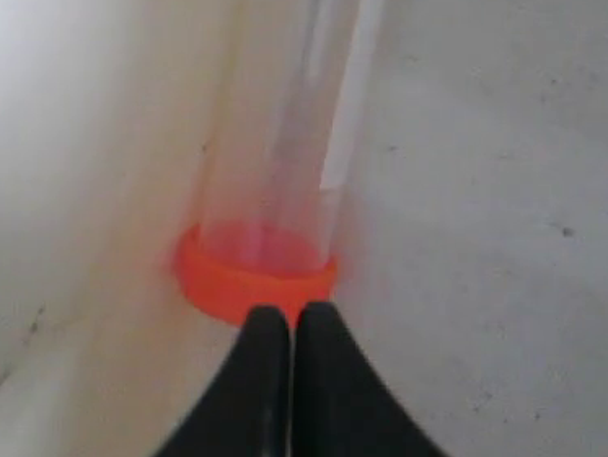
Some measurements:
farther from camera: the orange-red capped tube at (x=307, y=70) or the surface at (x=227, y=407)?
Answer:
the orange-red capped tube at (x=307, y=70)
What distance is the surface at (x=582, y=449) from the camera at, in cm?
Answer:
18.2 centimeters
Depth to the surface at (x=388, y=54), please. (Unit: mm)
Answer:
169 millimeters
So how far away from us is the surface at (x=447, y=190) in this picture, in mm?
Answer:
174 millimeters
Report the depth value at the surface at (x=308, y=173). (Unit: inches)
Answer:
6.6 inches
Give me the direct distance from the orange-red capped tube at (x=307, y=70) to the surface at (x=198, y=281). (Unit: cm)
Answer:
4.8 centimeters
